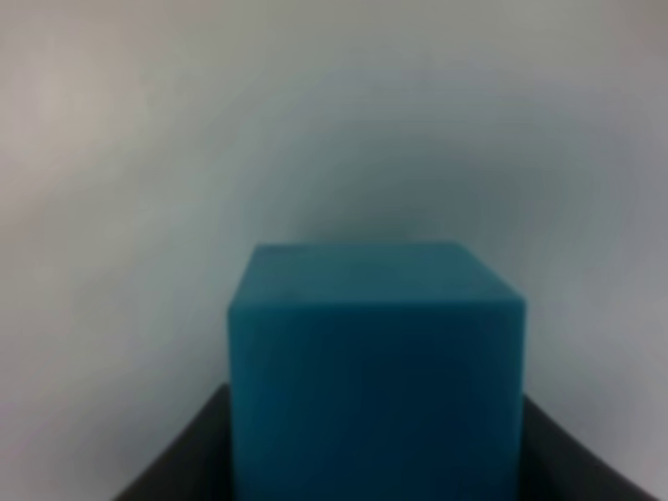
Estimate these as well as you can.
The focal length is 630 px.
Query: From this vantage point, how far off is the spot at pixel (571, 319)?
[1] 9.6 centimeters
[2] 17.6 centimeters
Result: 2
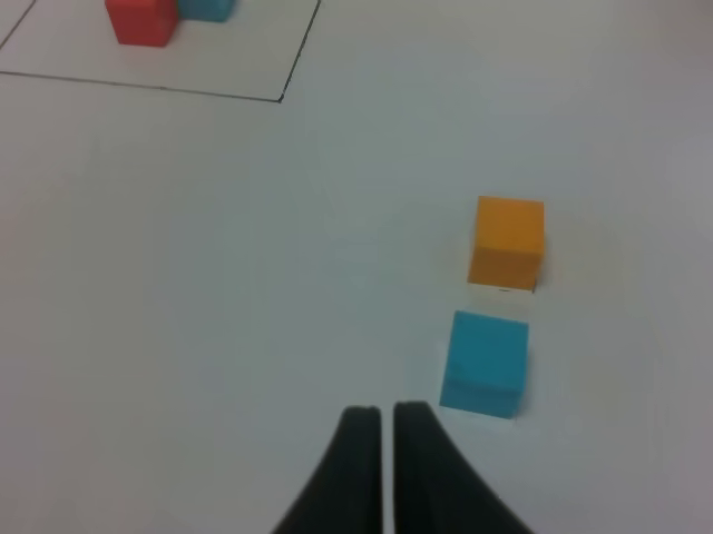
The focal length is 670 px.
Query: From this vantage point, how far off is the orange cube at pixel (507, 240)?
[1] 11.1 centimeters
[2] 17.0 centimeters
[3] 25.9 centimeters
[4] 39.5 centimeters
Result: 4
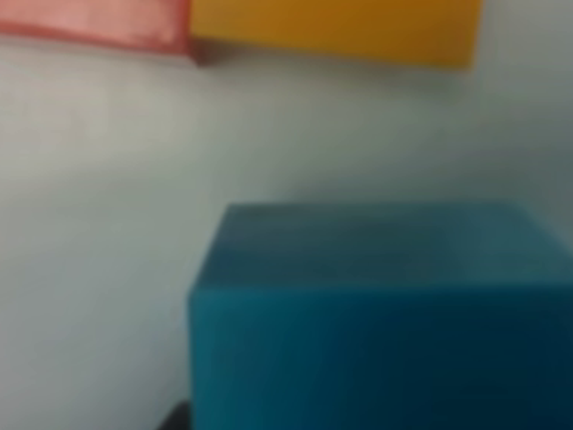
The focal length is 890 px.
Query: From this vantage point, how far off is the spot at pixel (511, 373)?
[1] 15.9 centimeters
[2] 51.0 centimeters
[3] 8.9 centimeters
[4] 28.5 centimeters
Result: 3
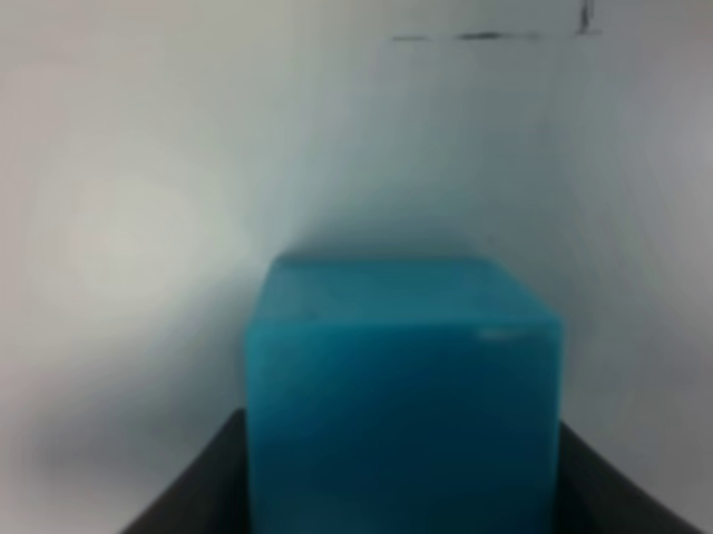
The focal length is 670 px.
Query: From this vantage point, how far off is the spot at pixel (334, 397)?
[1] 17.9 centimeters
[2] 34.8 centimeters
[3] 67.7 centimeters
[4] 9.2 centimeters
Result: 4
